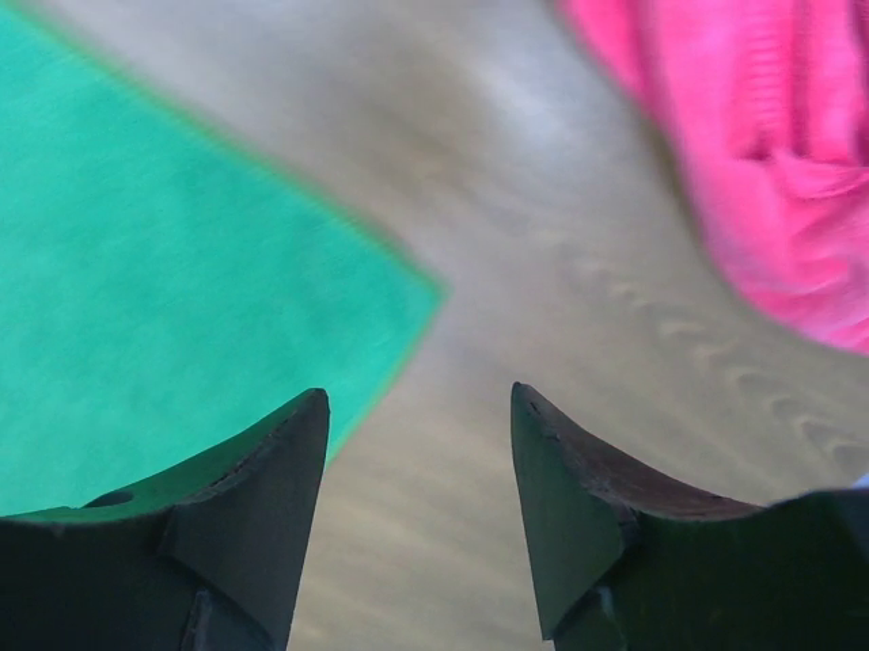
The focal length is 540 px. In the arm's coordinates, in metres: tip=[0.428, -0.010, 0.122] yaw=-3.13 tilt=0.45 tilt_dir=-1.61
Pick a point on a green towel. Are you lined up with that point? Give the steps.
Green towel: at (182, 288)
Spot straight below the gripper: (419, 284)
Gap right in the picture ≈ -0.103 m
Gap up in the picture ≈ 0.001 m
Picture right, in the arm's axes = (cos(yaw), sin(yaw)) = (cos(-3.13), sin(-3.13)) = (-1.000, -0.012)
Picture up, in the arm's axes = (-sin(yaw), cos(yaw)) = (0.012, -1.000)
Move = gap right * picture right + gap up * picture up = -0.103 * (-1.000, -0.012) + 0.001 * (0.012, -1.000) = (0.103, 0.000) m
Target = tip + move = (0.428, -0.010) + (0.103, 0.000) = (0.531, -0.010) m
Distance to move = sqrt(0.103^2 + 0.000^2) = 0.103 m
Lined up (within 0.02 m)? 0.103 >= 0.02, so no
